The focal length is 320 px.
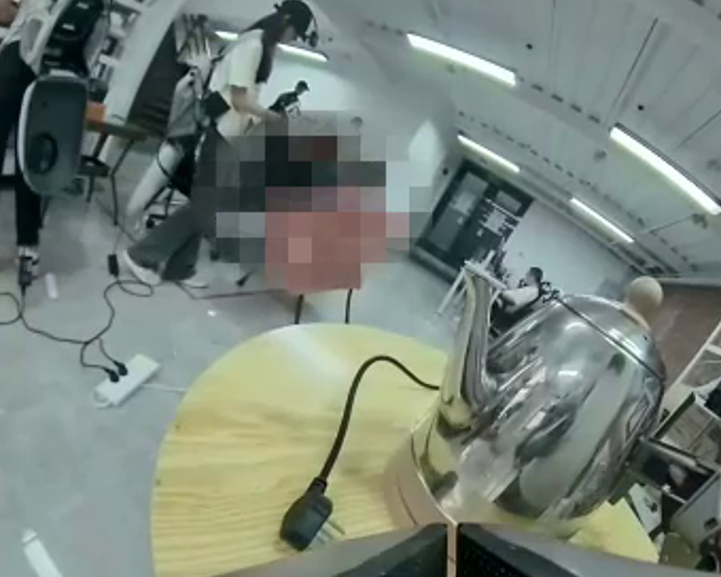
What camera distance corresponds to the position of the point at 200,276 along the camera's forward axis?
2.039m

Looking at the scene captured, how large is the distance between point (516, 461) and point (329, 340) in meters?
0.289

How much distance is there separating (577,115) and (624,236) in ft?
7.857

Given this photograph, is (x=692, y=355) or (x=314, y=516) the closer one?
(x=314, y=516)

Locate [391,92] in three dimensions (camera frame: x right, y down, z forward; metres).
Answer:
(0.336, -3.024, 4.798)

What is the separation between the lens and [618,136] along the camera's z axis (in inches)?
87.03

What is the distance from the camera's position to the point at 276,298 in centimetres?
221.0

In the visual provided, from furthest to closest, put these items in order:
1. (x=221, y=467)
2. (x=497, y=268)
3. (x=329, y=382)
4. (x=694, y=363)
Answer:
1. (x=497, y=268)
2. (x=694, y=363)
3. (x=329, y=382)
4. (x=221, y=467)

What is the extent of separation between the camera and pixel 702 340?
238.8 cm

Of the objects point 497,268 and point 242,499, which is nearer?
point 242,499

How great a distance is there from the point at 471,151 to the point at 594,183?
208.2cm

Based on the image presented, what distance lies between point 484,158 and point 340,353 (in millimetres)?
5636

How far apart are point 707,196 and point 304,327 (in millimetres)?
3324

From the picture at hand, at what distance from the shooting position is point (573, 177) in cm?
455.1

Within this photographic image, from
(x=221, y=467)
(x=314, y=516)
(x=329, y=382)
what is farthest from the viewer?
(x=329, y=382)

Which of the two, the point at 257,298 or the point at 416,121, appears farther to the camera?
the point at 416,121

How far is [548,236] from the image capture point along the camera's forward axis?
4.758 meters

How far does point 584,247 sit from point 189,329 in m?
5.446

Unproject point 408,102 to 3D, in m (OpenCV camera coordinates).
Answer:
(0.603, -2.886, 4.822)

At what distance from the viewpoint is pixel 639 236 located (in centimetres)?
408.1

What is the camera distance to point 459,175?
5304 millimetres

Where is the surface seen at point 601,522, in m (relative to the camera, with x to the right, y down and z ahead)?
(0.286, 0.283, 0.248)

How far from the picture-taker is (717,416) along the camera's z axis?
1.022 m
